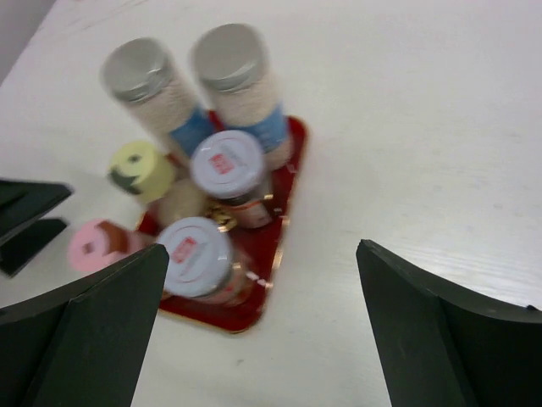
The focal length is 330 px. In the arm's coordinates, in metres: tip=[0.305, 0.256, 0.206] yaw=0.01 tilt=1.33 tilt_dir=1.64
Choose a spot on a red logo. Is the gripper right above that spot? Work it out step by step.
Red logo: pixel (187, 246)
Where the gripper would land: (313, 310)
Error right in the image ≈ -0.076 m
Error up in the image ≈ 0.033 m
Image right, in the arm's axes = (cos(yaw), sin(yaw)) = (cos(0.01), sin(0.01)) = (1.000, 0.010)
Image up, in the arm's axes = (-sin(yaw), cos(yaw)) = (-0.010, 1.000)
Move = error right × image right + error up × image up = -0.076 × (1.000, 0.010) + 0.033 × (-0.010, 1.000) = (-0.076, 0.032) m
New position = tip + move = (0.305, 0.256) + (-0.076, 0.032) = (0.229, 0.288) m
Distance to move = √((-0.076)² + 0.032²) = 0.082 m
Lined up (within 0.02 m)? 0.082 ≥ 0.02, so no
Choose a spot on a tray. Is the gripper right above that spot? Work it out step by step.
Tray: pixel (262, 243)
Where the gripper would land: (313, 310)
Error right in the image ≈ -0.047 m
Error up in the image ≈ 0.068 m
Image right, in the arm's axes = (cos(yaw), sin(yaw)) = (cos(0.01), sin(0.01)) = (1.000, 0.010)
Image up, in the arm's axes = (-sin(yaw), cos(yaw)) = (-0.010, 1.000)
Move = error right × image right + error up × image up = -0.047 × (1.000, 0.010) + 0.068 × (-0.010, 1.000) = (-0.048, 0.068) m
New position = tip + move = (0.305, 0.256) + (-0.048, 0.068) = (0.257, 0.324) m
Distance to move = √((-0.048)² + 0.068²) = 0.083 m
Lined up (within 0.02 m)? 0.083 ≥ 0.02, so no
